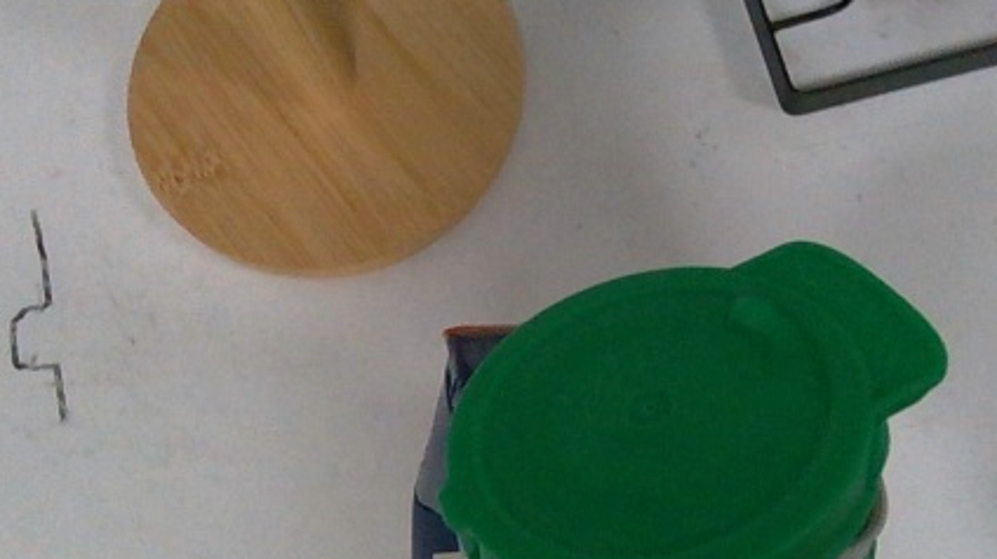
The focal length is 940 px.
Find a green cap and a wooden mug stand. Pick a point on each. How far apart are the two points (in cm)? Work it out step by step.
Green cap: pixel (678, 430), depth ~ 6.4 cm
Wooden mug stand: pixel (325, 92), depth ~ 28.1 cm
Offset across the image ~ 11.6 cm
Depth offset = 28.1 - 6.4 = 21.7 cm
Straight-line distance = sqrt(offset across the image**2 + depth offset**2) = sqrt(11.6**2 + 21.7**2) = 24.6 cm
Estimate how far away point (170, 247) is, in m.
0.300
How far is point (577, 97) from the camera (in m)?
0.303
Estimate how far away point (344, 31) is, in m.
0.297
